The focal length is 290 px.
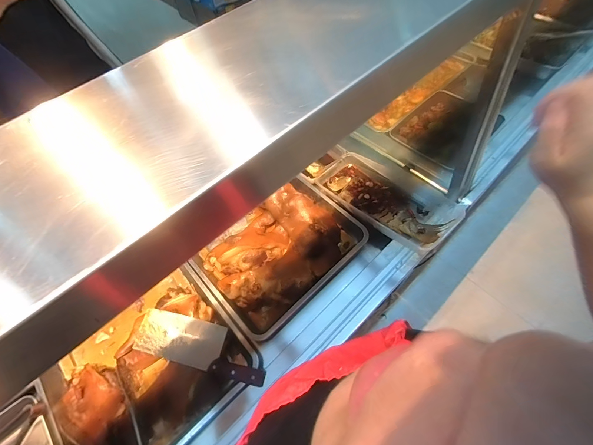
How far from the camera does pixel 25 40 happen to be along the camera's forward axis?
0.807m

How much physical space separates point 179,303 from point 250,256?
0.643 ft

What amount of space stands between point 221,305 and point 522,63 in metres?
1.280

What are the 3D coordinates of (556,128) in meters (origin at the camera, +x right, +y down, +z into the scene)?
(0.254, -0.092, 0.280)

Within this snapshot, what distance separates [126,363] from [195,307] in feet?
0.613

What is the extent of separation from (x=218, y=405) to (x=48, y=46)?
1.121 m

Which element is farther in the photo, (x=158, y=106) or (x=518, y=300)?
(x=518, y=300)

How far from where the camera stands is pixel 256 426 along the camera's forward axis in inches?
11.06

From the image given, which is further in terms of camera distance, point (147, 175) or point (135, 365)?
point (135, 365)

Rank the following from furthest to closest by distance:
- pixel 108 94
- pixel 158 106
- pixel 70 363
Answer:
pixel 70 363 > pixel 158 106 > pixel 108 94

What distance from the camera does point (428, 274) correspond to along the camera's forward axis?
1.436 meters

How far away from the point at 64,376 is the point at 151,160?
0.631 m

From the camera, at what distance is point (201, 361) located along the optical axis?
1.995 ft

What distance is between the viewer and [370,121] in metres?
0.987

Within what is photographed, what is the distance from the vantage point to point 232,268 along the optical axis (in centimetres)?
72.6

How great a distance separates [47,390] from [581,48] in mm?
1874

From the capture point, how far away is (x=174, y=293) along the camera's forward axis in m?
0.702

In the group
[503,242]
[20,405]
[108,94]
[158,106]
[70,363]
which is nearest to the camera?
[108,94]

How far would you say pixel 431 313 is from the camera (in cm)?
138.6

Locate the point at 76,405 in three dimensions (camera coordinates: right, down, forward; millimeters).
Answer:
(-455, 379, 593)

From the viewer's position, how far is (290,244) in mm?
766

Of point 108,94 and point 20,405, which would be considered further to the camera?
point 20,405

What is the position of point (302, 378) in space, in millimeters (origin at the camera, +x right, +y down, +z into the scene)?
(7, 174, 319)
